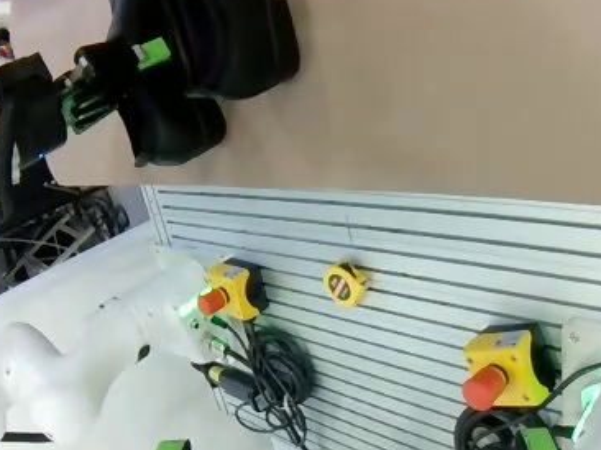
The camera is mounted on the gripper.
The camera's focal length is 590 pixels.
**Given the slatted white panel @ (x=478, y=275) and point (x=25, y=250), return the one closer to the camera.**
the slatted white panel @ (x=478, y=275)

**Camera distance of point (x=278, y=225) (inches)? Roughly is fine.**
35 in

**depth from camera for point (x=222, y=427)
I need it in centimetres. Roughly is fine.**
224 cm

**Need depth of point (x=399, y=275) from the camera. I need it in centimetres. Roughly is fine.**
74 cm

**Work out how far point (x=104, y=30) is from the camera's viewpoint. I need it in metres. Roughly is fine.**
0.74 m

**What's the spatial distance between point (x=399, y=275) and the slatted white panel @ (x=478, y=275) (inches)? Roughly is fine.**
5 in

